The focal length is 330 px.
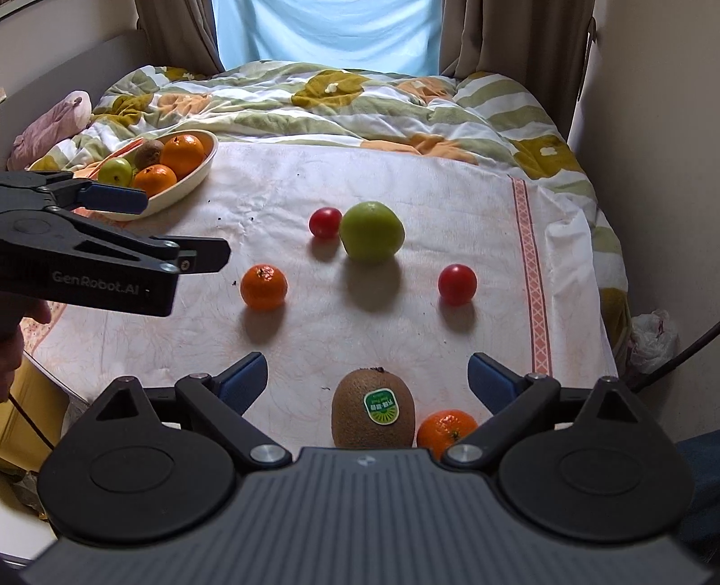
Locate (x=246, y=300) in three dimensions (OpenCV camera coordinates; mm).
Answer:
(-95, 16, 260)

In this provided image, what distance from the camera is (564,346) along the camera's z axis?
0.769 ft

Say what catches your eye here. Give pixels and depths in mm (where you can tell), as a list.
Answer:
- large green apple (371, 232): 277 mm
- cream oval bowl (203, 173): 371 mm
- cloth (405, 171): 405 mm
- mandarin (263, 287): 257 mm
- plastic bag (653, 338)
- green sticker (374, 410): 179 mm

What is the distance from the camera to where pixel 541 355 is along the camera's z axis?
0.240m

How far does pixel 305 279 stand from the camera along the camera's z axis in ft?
0.953

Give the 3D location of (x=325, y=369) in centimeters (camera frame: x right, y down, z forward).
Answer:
(-2.8, 6.4, 23.5)

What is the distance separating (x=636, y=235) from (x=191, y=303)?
0.978m

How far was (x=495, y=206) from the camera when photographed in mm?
362

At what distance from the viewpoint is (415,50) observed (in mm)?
1204

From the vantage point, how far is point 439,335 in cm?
25.3

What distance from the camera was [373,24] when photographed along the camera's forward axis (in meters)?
1.154

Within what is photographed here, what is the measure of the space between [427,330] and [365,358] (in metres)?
0.054

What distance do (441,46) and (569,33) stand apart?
1.656ft

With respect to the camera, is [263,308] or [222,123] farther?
[222,123]

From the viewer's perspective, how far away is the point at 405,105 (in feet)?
2.819

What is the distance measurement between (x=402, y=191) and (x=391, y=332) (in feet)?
0.617

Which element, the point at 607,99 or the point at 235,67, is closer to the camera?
the point at 607,99

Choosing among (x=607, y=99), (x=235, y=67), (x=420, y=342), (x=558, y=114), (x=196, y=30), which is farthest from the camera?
(x=235, y=67)
